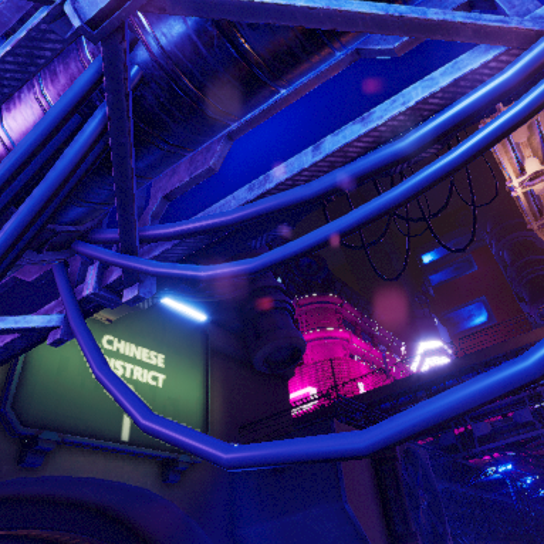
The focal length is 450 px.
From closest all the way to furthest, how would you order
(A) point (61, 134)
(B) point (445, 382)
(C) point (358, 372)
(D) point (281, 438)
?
1. (A) point (61, 134)
2. (D) point (281, 438)
3. (B) point (445, 382)
4. (C) point (358, 372)

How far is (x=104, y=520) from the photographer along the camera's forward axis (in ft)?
58.5

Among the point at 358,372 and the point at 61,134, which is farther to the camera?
the point at 358,372

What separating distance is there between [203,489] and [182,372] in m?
4.24

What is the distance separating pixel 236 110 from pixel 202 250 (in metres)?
1.46

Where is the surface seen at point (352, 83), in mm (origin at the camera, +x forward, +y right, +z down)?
(4816, 924, -2142)

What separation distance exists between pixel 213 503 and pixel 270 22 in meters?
19.1

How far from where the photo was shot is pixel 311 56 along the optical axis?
2977mm

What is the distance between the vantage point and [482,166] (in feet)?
246

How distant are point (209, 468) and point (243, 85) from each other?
18333 millimetres

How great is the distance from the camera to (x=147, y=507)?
1748 cm

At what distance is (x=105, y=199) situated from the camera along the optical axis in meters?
4.02

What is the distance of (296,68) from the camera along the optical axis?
307 centimetres

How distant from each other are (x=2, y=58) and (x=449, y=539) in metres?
22.6

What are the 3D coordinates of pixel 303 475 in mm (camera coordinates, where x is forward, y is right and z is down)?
(17849, 1277, 7275)

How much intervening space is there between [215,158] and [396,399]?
31068 millimetres

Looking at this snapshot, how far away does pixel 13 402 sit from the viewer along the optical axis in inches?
529

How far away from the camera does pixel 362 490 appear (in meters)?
17.6

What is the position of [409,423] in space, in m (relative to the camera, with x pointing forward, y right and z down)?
(2.17, 0.65, 0.68)

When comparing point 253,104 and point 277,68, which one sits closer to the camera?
point 277,68

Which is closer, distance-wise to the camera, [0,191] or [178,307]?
[0,191]

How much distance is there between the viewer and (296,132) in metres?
4.85

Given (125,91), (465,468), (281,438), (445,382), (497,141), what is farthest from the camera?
(445,382)
